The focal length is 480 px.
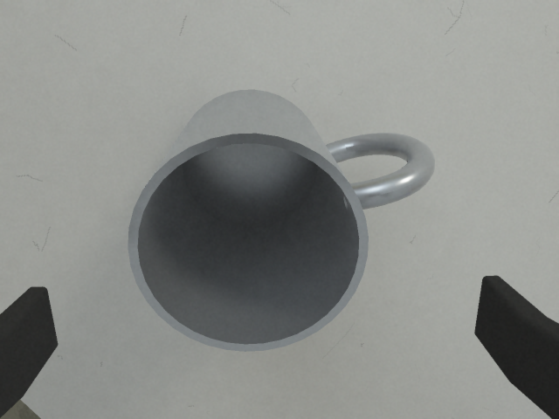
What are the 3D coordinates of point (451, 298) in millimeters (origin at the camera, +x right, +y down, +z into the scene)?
(102, 53, 288)

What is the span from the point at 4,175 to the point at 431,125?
0.221 meters

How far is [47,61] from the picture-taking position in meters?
0.230

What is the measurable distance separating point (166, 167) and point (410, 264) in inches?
7.08

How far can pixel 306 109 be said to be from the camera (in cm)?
24.4

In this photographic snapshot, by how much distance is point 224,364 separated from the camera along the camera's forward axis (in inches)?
11.66

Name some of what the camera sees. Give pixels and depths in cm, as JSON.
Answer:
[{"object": "mug", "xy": [260, 222], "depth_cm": 26.0}]

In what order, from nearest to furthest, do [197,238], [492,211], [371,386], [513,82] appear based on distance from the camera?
[197,238], [513,82], [492,211], [371,386]

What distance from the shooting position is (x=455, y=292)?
28.7 centimetres

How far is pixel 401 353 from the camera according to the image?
30.0 cm

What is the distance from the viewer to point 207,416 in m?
0.310

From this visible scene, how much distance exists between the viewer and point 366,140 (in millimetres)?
219

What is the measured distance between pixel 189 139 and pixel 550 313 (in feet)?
0.837

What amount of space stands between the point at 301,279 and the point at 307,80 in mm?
103

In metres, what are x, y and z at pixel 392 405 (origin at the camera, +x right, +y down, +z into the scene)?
(0.074, 0.127, 0.315)

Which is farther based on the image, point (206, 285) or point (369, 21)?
point (369, 21)

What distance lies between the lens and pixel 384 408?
1.033ft

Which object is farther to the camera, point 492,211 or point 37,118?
point 492,211
